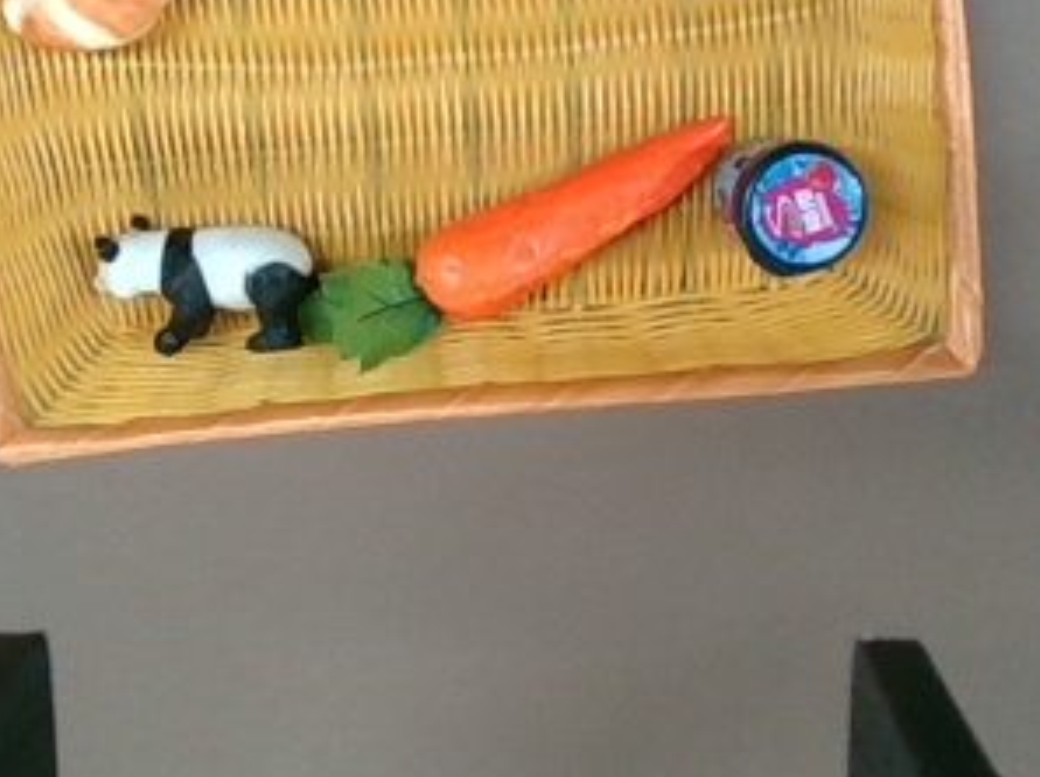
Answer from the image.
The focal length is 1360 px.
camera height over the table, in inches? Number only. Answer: 22.9
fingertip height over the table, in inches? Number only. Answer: 16.7
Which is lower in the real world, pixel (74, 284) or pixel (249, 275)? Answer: pixel (74, 284)
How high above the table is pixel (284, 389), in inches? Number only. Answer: 1.8
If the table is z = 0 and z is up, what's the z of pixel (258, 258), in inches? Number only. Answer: 1.3
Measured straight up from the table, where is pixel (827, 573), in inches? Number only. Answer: 0.0
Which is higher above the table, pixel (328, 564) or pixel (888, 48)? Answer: pixel (888, 48)
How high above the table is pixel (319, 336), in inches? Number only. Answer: 1.1
